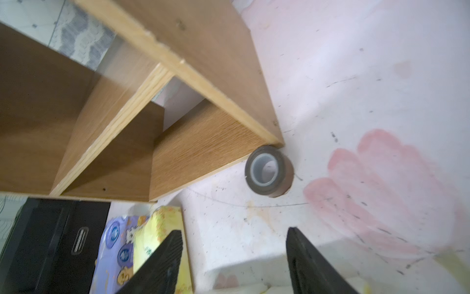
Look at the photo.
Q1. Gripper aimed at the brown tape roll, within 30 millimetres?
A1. No

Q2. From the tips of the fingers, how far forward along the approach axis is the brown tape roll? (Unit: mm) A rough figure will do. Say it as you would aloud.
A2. One hundred twenty-three millimetres

